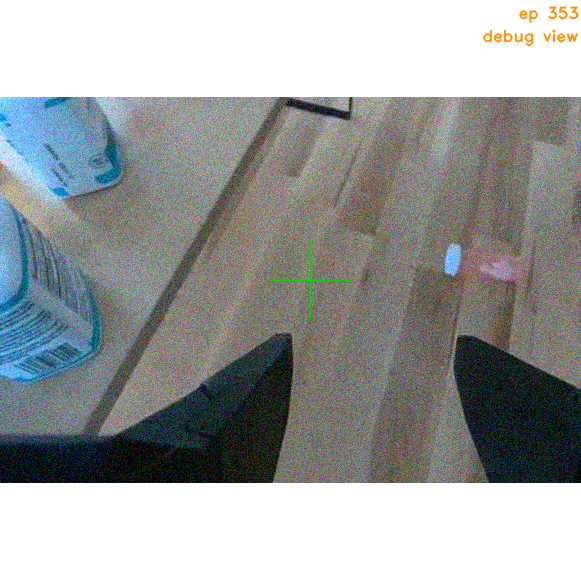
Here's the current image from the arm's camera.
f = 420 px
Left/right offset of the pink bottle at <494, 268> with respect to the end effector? right 12.3 centimeters
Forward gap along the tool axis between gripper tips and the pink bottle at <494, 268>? about 25.9 centimeters
